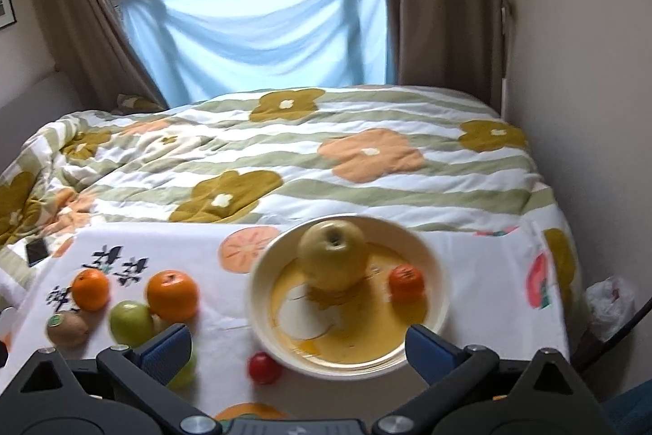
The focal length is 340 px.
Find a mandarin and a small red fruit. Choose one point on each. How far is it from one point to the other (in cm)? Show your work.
Mandarin: at (405, 281), depth ≈ 30.8 cm
Small red fruit: at (264, 367), depth ≈ 28.0 cm
Gap across the image ≈ 15.1 cm
Depth gap = 30.8 − 28.0 = 2.8 cm
Distance = √(gap across the image² + depth gap²) = √(15.1² + 2.8²) = 15.4 cm
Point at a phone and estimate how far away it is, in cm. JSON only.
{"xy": [38, 251], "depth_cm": 82.0}
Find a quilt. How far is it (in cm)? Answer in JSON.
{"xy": [291, 160], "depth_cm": 89.8}
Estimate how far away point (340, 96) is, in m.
1.136
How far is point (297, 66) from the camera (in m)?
1.456
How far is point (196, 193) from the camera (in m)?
0.882
